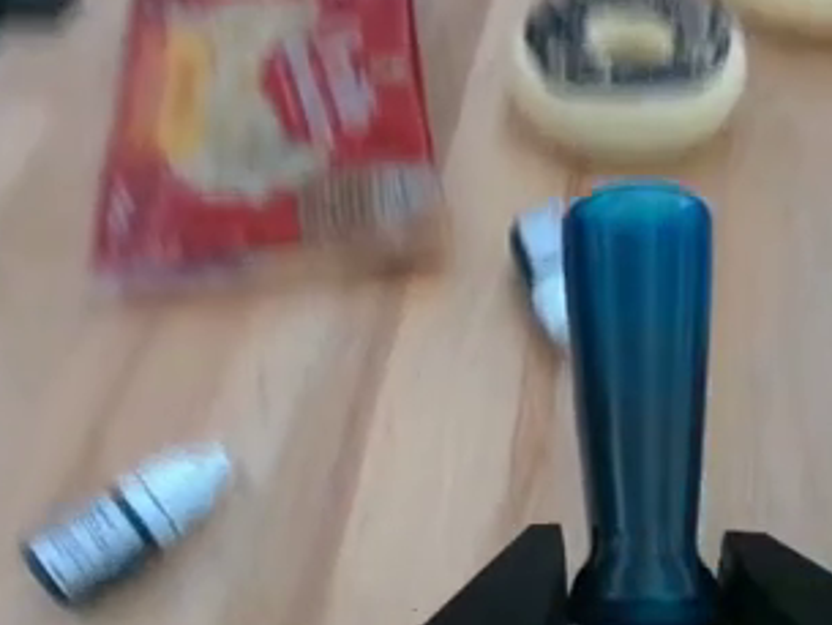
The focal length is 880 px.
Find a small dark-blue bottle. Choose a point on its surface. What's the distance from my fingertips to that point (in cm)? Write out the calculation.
Where the fingertips would meet: at (636, 559), depth ≈ 10.9 cm
Small dark-blue bottle: at (636, 361), depth ≈ 10.0 cm
Ahead = object depth − fingertip depth = 10.0 − 10.9 = -0.9 cm
Right of the fingertips ≈ -0.1 cm
Down from the fingertips ≈ -2.4 cm
Total distance = √(ahead² + right² + down²) = √((-0.9)² + (-0.1)² + (-2.4)²) = 2.6 cm
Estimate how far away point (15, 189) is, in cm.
29.0
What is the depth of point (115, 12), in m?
0.350
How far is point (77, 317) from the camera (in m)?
0.259
